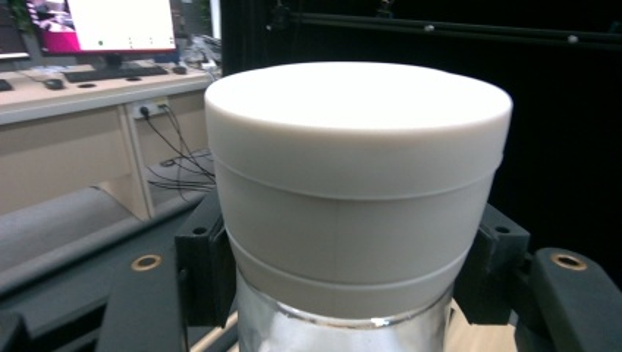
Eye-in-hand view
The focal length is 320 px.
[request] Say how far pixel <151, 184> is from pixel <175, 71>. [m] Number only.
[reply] 0.82
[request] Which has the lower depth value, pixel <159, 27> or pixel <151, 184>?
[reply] pixel <159, 27>
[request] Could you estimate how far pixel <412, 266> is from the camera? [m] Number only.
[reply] 0.06
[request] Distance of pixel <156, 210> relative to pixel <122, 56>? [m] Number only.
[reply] 0.87
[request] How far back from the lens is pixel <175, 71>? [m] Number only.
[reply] 1.69
